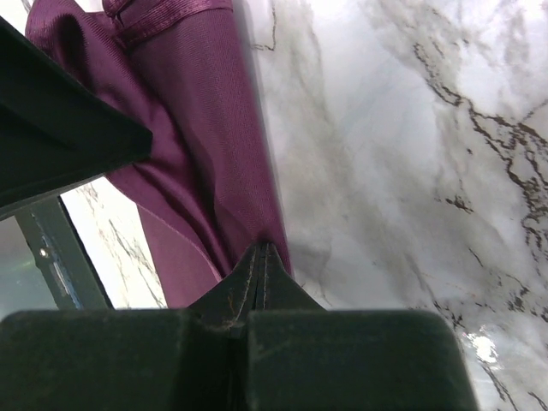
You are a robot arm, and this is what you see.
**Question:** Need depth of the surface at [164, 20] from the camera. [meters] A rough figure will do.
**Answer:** The surface at [164, 20] sits about 0.13 meters away.

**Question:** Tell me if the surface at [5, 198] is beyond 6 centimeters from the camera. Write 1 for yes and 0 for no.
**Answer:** 1

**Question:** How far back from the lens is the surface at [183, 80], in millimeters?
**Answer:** Maybe 135 millimeters.

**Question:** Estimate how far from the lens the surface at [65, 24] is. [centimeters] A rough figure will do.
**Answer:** Its depth is about 13 centimeters.

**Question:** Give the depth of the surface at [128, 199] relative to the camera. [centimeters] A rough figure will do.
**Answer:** The depth is 22 centimeters.

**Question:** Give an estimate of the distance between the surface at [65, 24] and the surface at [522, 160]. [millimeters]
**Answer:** Estimated: 170 millimeters.

